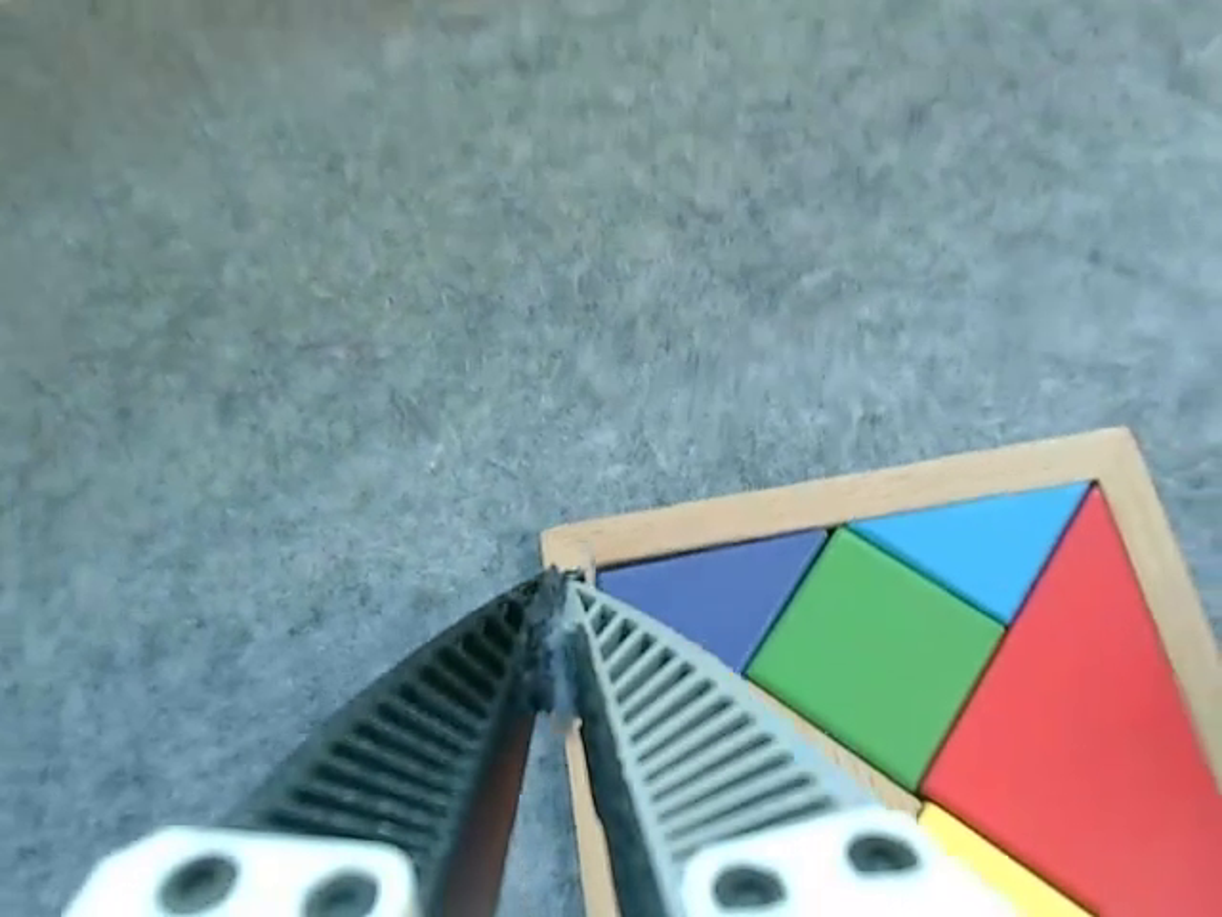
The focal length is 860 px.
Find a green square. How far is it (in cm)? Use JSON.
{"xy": [877, 652], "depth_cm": 16.2}
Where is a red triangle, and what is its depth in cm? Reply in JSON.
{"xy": [1070, 709], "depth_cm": 15.5}
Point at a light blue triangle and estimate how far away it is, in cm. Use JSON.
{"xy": [965, 541], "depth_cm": 16.9}
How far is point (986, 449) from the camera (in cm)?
18.5
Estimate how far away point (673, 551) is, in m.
0.177
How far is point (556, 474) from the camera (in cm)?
19.5
